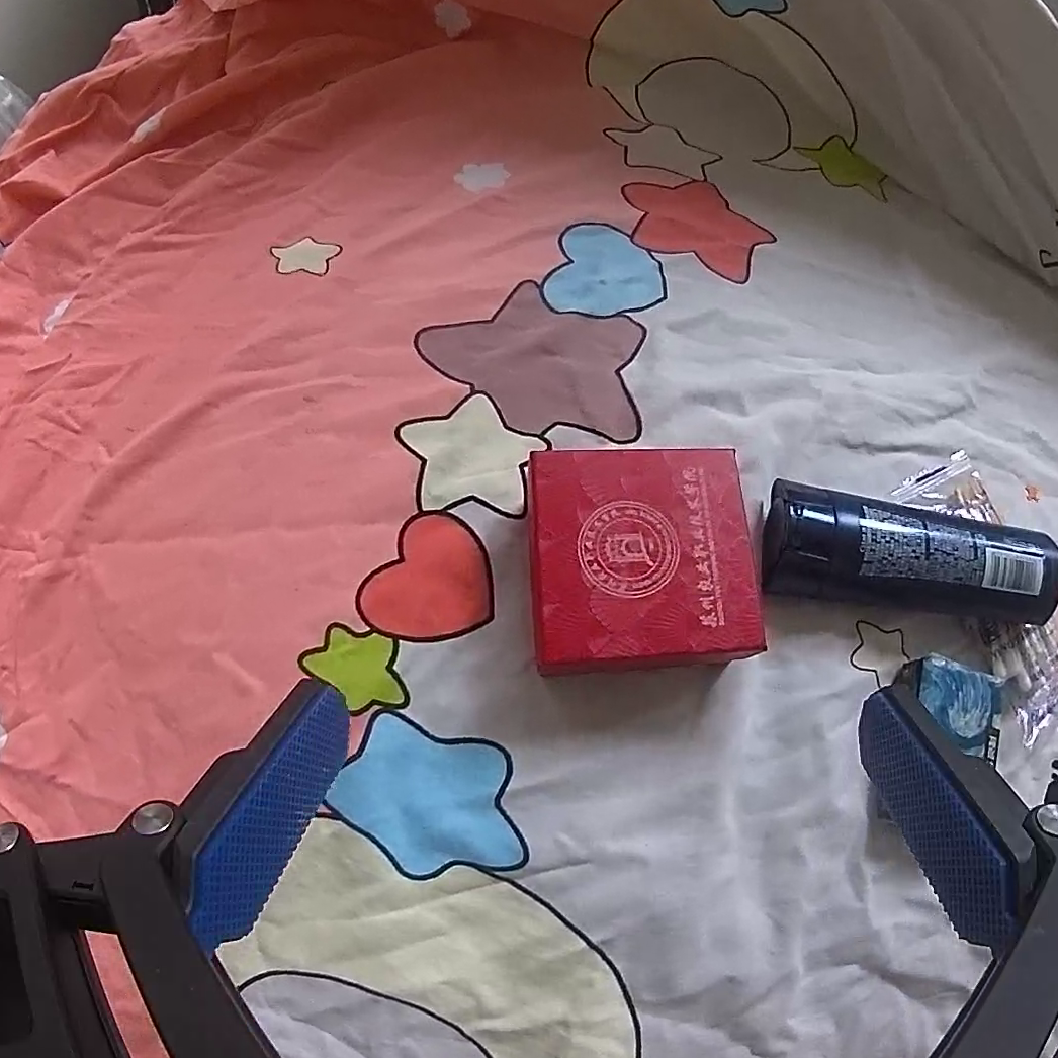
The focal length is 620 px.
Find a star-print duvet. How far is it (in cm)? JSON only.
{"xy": [776, 140], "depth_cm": 35.2}
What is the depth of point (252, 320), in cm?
23.5
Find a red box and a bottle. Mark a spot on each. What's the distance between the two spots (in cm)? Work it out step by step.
Red box: pixel (640, 536), depth ~ 19.1 cm
Bottle: pixel (826, 541), depth ~ 21.0 cm
Gap across the image ~ 6.7 cm
Depth gap = 21.0 - 19.1 = 1.9 cm
Total distance = sqrt(gap across the image**2 + depth gap**2) = sqrt(6.7**2 + 1.9**2) = 7.0 cm
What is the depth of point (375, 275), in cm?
25.4
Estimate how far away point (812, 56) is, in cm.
29.0
